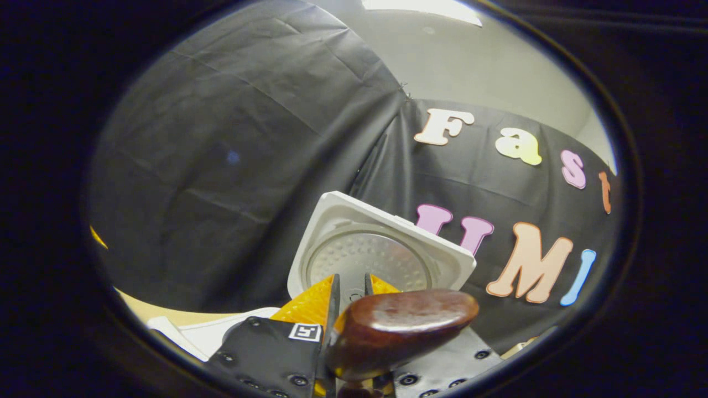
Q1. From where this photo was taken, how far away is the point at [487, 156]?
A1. The distance from the camera to the point at [487, 156] is 570 millimeters.

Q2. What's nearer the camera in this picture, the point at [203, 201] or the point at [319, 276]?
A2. Of the point at [203, 201] and the point at [319, 276], nearest the camera position is the point at [319, 276].

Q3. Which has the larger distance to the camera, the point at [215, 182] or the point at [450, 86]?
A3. Comparing the point at [215, 182] with the point at [450, 86], the object at greater depth is the point at [450, 86].

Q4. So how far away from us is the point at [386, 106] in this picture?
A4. The point at [386, 106] sits 838 millimeters from the camera.

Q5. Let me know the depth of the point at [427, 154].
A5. Measured from the camera, the point at [427, 154] is 718 millimeters away.

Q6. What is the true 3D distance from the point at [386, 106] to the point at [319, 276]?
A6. The Euclidean distance from the point at [386, 106] to the point at [319, 276] measures 993 millimeters.

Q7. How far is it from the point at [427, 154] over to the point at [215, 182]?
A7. Between the point at [427, 154] and the point at [215, 182], the distance is 821 millimeters.

